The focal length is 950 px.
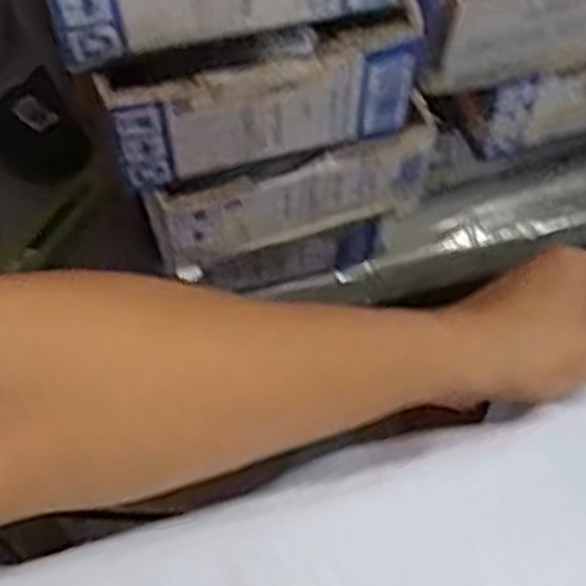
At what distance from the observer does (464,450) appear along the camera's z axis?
0.461m

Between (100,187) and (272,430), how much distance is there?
1.118ft

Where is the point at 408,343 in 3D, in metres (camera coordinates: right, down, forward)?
(0.051, 0.022, 0.427)

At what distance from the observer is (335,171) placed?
51.7 cm

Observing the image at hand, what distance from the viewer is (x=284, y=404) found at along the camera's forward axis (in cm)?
40.2

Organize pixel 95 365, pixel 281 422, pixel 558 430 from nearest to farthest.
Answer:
1. pixel 95 365
2. pixel 281 422
3. pixel 558 430

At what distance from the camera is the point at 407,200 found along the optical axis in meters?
0.573

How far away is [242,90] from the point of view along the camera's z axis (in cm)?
43.9

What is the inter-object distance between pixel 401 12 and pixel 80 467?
0.825 ft

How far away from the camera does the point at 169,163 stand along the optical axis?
480 millimetres

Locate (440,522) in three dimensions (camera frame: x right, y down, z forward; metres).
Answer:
(0.067, 0.104, 0.438)

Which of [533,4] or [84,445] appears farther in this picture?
[533,4]

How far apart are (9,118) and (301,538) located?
0.410 m

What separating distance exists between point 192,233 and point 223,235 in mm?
19

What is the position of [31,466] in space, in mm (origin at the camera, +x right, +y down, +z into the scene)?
(-93, 62, 335)

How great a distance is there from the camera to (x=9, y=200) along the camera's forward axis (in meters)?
0.702

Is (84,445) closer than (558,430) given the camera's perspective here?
Yes

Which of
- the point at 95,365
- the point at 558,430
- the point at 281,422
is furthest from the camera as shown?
the point at 558,430

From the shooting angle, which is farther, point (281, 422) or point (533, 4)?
point (533, 4)

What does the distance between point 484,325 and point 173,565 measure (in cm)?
17.8

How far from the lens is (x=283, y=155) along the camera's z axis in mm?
503

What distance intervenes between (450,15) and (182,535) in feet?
0.923

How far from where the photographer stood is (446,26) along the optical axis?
0.477 meters
